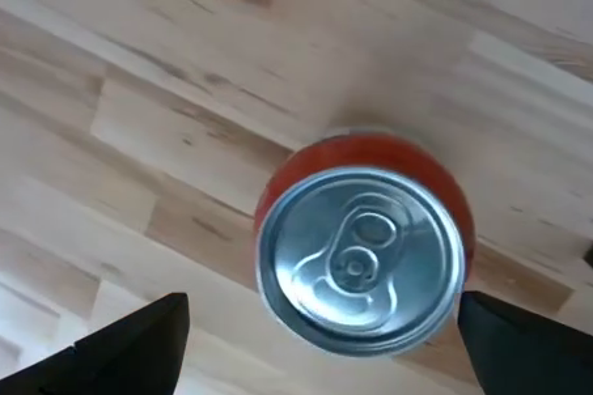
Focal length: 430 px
In the camera picture, the vertical way to aim at the can at pixel (367, 234) is up.
To line the gripper up with the can at pixel (367, 234), it needs to move 1.0cm to the right.
Measured along the approach axis, the fingertips are short of the can at pixel (367, 234) by 0.9cm.
